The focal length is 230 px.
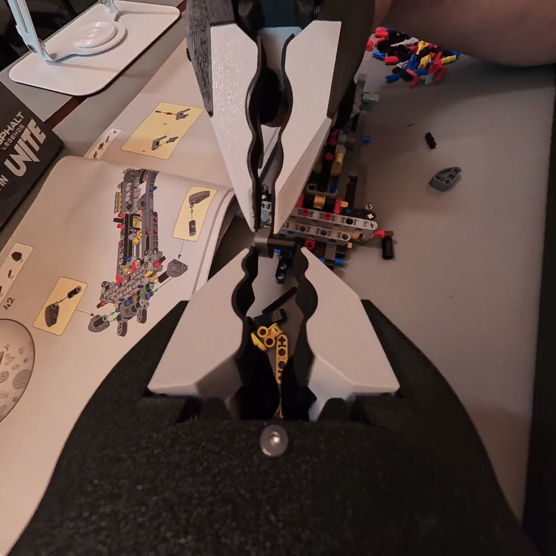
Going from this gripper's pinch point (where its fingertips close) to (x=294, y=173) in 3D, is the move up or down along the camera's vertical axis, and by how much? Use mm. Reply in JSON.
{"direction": "up", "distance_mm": 42}

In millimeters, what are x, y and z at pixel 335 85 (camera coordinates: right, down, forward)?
(28, -94, 114)

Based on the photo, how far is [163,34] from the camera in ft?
1.117

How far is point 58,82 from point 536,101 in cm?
55.7

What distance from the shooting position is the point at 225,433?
0.051m

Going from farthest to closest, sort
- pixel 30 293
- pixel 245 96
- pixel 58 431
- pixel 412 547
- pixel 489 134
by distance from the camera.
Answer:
pixel 489 134 > pixel 30 293 > pixel 58 431 > pixel 245 96 > pixel 412 547

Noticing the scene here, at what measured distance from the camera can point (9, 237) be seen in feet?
0.684

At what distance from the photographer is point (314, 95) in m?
0.116

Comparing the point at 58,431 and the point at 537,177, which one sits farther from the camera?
the point at 537,177

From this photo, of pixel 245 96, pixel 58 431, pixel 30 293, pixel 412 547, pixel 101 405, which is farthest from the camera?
pixel 30 293

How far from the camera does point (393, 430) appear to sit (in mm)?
55

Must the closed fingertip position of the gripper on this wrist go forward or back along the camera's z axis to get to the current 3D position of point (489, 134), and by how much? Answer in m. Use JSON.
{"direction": "forward", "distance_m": 0.067}

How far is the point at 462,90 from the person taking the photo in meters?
0.246

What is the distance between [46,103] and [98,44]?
0.117 meters

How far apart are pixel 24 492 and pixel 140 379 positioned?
16.8 centimetres

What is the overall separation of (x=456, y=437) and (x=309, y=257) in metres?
0.086

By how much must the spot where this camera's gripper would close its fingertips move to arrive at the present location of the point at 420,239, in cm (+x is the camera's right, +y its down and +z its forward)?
(11.3, -1.6, 3.2)

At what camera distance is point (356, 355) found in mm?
73

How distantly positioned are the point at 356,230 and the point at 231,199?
0.096 m

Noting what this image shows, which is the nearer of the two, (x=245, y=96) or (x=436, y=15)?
(x=245, y=96)

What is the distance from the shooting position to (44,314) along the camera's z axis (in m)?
0.181

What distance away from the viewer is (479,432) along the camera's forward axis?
0.135m

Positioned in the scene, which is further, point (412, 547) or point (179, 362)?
point (179, 362)

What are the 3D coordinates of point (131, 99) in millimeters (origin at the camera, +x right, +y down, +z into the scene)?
(-180, -219, 286)

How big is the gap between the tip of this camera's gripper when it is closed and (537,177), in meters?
0.236

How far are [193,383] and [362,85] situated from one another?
1.000ft

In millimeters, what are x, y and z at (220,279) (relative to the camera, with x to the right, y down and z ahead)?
(-26, 0, 106)
